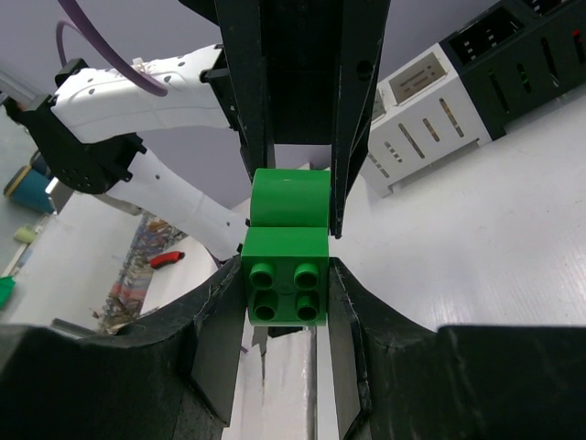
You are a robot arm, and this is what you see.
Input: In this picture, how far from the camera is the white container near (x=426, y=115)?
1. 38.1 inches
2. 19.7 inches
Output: 2. 19.7 inches
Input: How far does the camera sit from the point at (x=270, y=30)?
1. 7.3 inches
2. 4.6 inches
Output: 1. 7.3 inches
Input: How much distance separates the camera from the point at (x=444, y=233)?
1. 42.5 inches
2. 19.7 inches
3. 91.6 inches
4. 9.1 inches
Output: 2. 19.7 inches
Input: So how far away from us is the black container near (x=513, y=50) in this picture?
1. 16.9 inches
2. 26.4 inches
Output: 1. 16.9 inches
